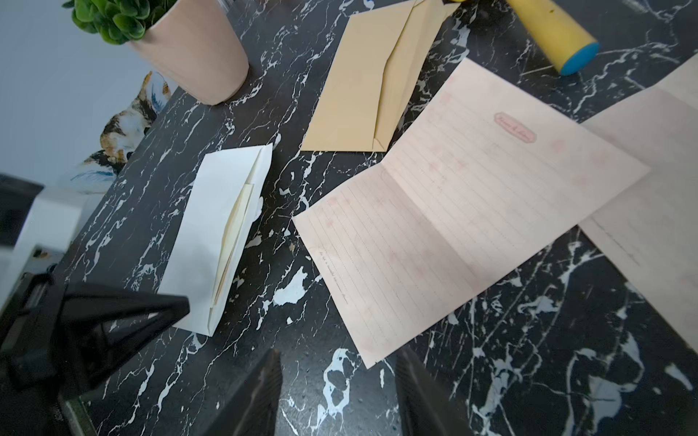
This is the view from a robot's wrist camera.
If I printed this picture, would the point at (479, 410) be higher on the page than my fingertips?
nope
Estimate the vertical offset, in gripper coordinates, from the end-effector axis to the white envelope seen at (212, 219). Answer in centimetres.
4.7 down
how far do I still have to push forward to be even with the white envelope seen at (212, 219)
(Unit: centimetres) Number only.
20.8
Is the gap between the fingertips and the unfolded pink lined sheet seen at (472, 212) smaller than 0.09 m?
nope
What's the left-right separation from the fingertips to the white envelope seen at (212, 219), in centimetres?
15.9 left
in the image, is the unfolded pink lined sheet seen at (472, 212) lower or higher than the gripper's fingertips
higher
